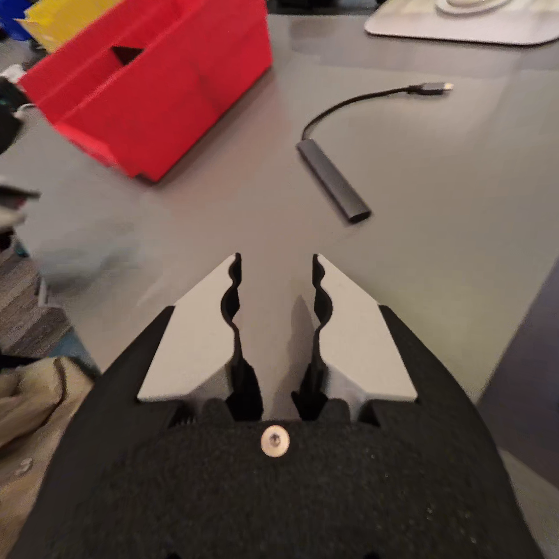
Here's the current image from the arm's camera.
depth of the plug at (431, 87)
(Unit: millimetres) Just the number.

249

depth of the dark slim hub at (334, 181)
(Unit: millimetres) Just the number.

227

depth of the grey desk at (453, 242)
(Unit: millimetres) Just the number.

184

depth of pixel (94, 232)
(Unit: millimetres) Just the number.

304

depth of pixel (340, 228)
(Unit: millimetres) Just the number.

215

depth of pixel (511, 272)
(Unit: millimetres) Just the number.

165

